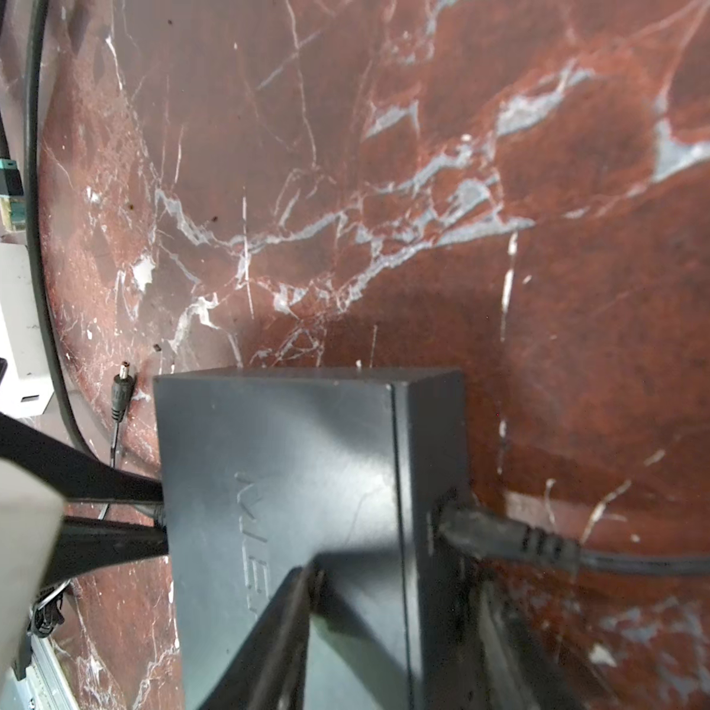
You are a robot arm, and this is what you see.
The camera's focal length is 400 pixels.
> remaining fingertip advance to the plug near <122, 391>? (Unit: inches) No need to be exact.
4
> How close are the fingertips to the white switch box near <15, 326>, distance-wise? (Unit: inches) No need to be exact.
12
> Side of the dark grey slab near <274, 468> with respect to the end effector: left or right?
left
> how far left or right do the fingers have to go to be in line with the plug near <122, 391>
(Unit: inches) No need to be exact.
left 5
